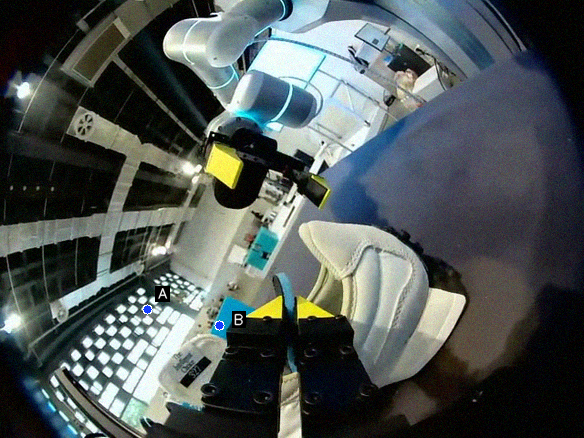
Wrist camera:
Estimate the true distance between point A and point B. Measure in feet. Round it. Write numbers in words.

twenty-six feet

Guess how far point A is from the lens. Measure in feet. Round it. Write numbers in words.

eighteen feet

